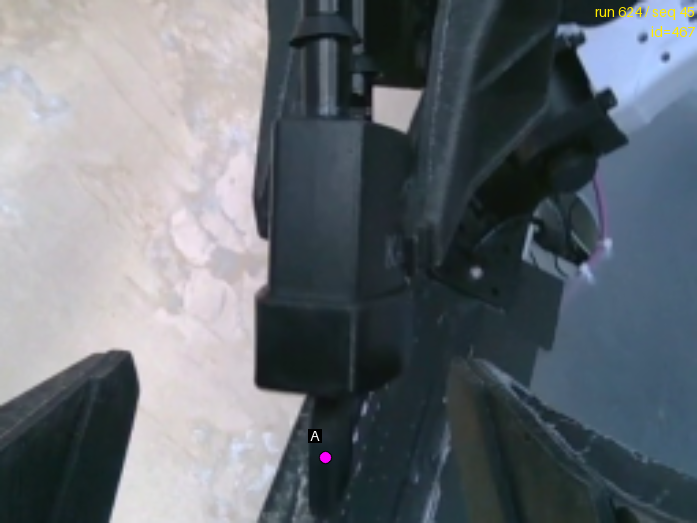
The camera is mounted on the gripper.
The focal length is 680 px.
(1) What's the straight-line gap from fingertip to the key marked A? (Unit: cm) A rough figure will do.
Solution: 2 cm
